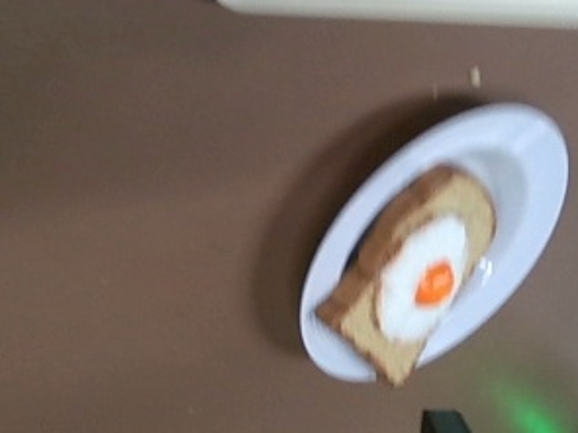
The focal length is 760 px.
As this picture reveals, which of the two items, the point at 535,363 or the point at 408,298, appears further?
the point at 535,363

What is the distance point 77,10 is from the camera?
1.040 ft

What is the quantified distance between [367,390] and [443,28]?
0.323 meters

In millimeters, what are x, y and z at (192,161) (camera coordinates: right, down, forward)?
(-51, -29, 400)

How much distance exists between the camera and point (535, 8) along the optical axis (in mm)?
469

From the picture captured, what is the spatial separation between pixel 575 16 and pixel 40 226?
358mm

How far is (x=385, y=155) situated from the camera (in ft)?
1.574

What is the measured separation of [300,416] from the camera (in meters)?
0.608

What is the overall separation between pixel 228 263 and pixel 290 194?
0.184ft

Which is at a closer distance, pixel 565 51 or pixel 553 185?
pixel 565 51

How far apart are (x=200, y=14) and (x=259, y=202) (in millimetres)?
131

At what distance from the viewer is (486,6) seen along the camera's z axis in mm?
445

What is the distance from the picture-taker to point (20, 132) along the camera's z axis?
336mm

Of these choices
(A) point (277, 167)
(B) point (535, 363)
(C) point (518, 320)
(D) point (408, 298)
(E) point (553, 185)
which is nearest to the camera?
(A) point (277, 167)

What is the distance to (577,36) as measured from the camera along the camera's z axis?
51.2cm

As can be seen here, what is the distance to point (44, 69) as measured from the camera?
324mm

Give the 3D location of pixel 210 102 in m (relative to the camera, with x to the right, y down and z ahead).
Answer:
(-0.040, -0.058, 0.383)

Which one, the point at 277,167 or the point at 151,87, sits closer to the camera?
the point at 151,87

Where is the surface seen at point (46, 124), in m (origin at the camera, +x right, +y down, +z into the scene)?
(-0.112, -0.042, 0.340)

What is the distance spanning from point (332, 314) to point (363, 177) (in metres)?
0.087

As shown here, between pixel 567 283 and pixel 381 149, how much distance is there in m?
0.328

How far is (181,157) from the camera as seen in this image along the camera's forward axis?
39.4 cm

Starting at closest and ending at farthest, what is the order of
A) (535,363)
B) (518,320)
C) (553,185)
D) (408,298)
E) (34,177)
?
(34,177), (408,298), (553,185), (518,320), (535,363)
